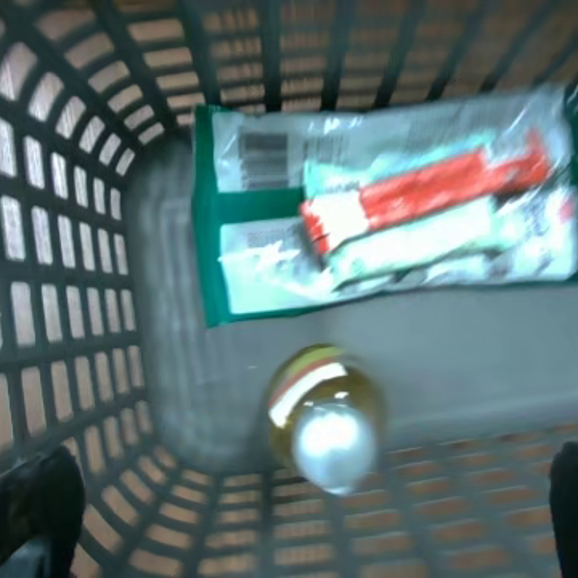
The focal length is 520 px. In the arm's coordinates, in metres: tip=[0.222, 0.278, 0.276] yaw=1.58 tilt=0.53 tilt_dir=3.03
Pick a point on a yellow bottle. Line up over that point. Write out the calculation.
Yellow bottle: at (325, 403)
Spot straight below the gripper: (297, 393)
Gap right in the picture ≈ 0.010 m
Gap up in the picture ≈ -0.002 m
Picture right, in the arm's axes = (cos(yaw), sin(yaw)) = (cos(1.58), sin(1.58)) = (-0.009, 1.000)
Picture up, in the arm's axes = (-sin(yaw), cos(yaw)) = (-1.000, -0.009)
Move = gap right × picture right + gap up × picture up = 0.010 × (-0.009, 1.000) + (-0.002) × (-1.000, -0.009) = (0.002, 0.010) m
Goal = tip + move = (0.222, 0.278) + (0.002, 0.010) = (0.224, 0.288) m
Distance to move = √(0.002² + 0.010²) = 0.010 m
Lined up to begin with (within 0.02 m)? 0.010 < 0.02, so yes
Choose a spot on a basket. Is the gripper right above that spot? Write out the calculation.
Basket: at (10, 342)
Spot straight below the gripper: (297, 393)
Gap right in the picture ≈ -0.112 m
Gap up in the picture ≈ 0.019 m
Picture right, in the arm's axes = (cos(yaw), sin(yaw)) = (cos(1.58), sin(1.58)) = (-0.009, 1.000)
Picture up, in the arm's axes = (-sin(yaw), cos(yaw)) = (-1.000, -0.009)
Move = gap right × picture right + gap up × picture up = -0.112 × (-0.009, 1.000) + 0.019 × (-1.000, -0.009) = (-0.018, -0.112) m
Goal = tip + move = (0.222, 0.278) + (-0.018, -0.112) = (0.204, 0.166) m
Distance to move = √((-0.018)² + (-0.112)²) = 0.113 m
Lined up (within 0.02 m)? 0.113 ≥ 0.02, so no
